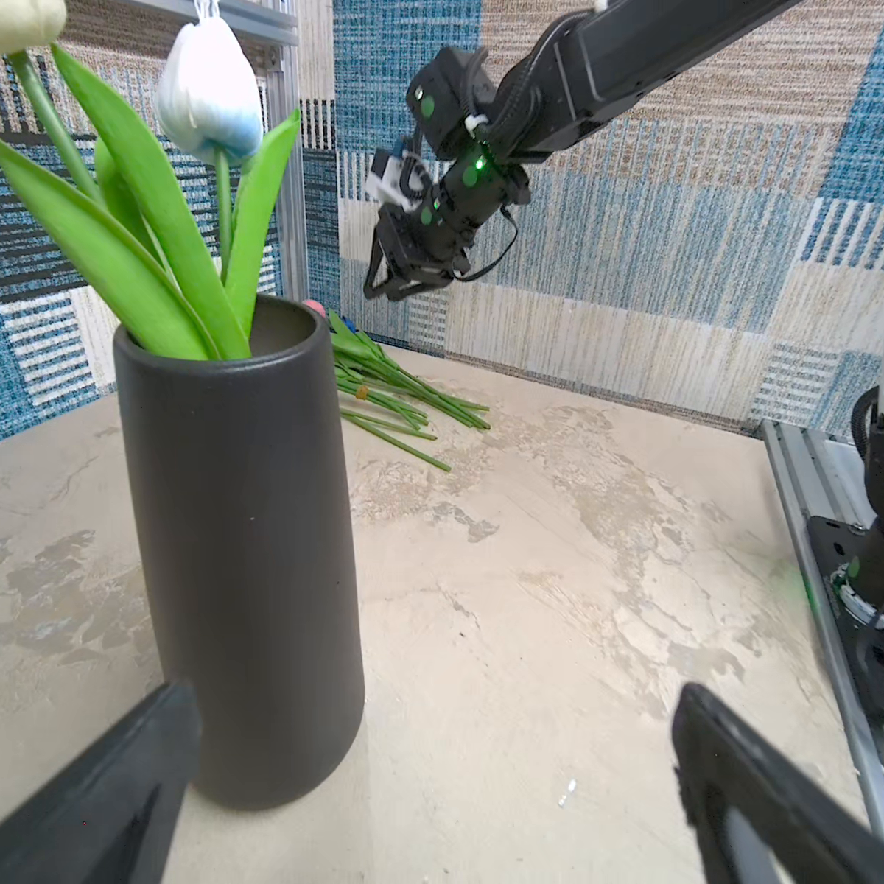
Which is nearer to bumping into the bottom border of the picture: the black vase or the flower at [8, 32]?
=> the black vase
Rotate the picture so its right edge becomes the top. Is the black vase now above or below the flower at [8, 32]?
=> above
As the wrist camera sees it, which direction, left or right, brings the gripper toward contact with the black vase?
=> left
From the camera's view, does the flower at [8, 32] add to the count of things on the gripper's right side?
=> no
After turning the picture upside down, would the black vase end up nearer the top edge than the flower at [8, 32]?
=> yes
